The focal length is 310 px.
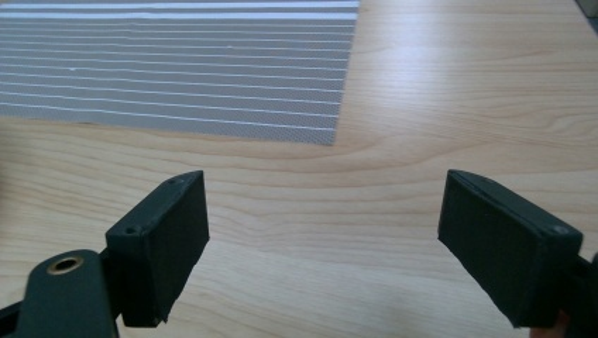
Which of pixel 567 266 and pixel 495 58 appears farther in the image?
pixel 495 58

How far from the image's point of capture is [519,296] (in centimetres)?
6.8

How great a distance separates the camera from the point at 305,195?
0.554 ft

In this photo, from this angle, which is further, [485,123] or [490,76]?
[490,76]

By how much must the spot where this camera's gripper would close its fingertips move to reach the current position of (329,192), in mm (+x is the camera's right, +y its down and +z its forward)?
(8, 4, 56)

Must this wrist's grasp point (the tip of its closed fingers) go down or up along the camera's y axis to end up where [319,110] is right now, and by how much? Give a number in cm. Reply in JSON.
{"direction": "up", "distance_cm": 4.8}

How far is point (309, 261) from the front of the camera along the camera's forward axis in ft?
0.481

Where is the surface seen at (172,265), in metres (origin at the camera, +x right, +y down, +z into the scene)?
(-0.031, 0.023, 0.074)

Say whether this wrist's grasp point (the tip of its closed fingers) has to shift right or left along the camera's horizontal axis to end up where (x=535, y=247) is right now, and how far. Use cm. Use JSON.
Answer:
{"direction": "right", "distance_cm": 4.0}

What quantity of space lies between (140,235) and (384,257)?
0.368 ft

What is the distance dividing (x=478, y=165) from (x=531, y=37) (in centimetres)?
13.4

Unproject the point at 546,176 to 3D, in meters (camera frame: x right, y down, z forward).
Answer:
(0.130, 0.004, 0.158)

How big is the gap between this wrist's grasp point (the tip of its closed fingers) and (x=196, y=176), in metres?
0.045

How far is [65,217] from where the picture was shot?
18.0cm

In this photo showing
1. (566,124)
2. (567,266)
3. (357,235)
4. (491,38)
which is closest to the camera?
(567,266)

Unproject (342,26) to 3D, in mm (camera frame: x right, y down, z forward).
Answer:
(39, -126, 266)

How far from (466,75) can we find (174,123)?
0.207 metres

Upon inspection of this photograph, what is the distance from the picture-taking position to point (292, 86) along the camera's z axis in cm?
22.5

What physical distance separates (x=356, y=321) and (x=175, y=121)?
0.569ft

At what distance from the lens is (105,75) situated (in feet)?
0.873

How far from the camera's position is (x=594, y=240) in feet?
0.450

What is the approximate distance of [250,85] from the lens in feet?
0.761

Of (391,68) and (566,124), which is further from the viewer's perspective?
(391,68)

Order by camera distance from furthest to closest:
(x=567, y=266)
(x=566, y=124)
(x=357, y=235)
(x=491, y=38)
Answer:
(x=491, y=38)
(x=566, y=124)
(x=357, y=235)
(x=567, y=266)

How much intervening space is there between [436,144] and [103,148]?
21.8cm

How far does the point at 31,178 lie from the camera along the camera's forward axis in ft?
0.665

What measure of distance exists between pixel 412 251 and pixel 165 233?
114 millimetres
